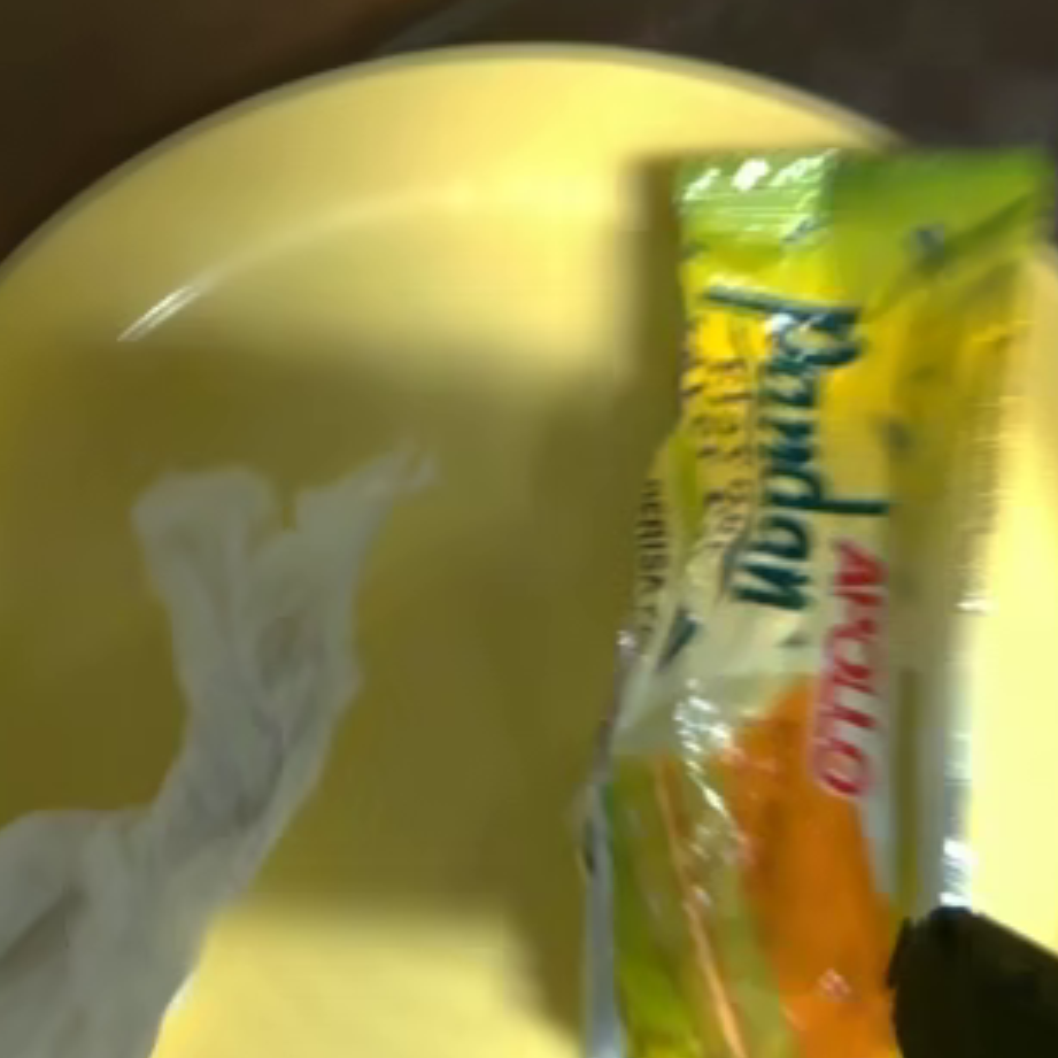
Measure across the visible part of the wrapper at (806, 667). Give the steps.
Actual span ≈ 4.0 cm
Edge pixels: (622, 648), (958, 684)
Apparent span = √((958 − 622)² + (684 − 648)²) = 338 px
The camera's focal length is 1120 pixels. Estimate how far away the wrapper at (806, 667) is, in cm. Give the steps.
Depth = focal length × actual span ÷ apparent span = 1120 × 4.0 ÷ 338 = 13.3 cm
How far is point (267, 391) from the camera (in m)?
0.15
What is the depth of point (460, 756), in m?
0.15
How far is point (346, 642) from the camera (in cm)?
15.4
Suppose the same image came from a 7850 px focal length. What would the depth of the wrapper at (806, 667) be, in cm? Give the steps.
Depth = focal length × actual span ÷ apparent span = 7850 × 4.0 ÷ 338 = 92.9 cm
